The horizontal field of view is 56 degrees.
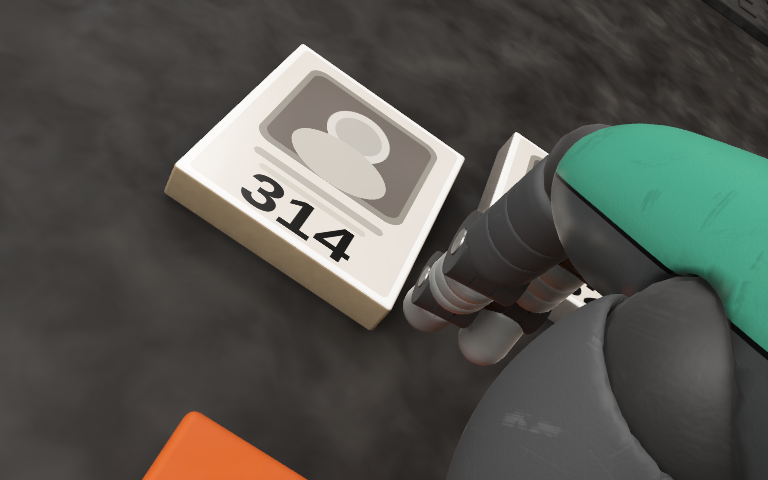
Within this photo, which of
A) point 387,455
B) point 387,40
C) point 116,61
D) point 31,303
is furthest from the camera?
point 387,40

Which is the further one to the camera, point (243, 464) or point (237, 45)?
point (237, 45)

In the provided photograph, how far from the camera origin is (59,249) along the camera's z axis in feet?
0.97

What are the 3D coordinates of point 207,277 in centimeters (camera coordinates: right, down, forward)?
(-8.0, 1.7, 32.3)

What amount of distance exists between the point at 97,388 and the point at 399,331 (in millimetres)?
146

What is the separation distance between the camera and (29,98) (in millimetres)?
335

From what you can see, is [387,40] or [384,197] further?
[387,40]

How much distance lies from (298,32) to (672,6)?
59.1cm

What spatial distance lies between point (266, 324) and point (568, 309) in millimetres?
178

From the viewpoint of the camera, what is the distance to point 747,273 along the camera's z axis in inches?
3.44

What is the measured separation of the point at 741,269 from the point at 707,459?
0.02 meters

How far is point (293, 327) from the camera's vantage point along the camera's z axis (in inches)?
12.97

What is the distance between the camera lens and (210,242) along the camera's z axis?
335 millimetres

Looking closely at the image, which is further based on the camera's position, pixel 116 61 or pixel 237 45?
pixel 237 45

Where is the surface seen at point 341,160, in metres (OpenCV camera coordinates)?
(-0.023, -0.042, 0.380)

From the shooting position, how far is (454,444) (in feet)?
1.09

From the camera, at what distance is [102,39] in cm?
38.0

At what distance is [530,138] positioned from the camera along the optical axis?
0.53 m

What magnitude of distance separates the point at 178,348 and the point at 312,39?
0.827 ft

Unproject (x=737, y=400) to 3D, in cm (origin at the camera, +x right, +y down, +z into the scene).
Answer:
(4.1, 1.9, 8.3)

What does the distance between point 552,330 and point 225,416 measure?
0.692 feet

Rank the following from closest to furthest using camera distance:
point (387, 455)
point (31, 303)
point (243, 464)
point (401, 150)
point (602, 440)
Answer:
point (602, 440)
point (243, 464)
point (31, 303)
point (387, 455)
point (401, 150)

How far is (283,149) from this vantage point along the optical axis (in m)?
0.36
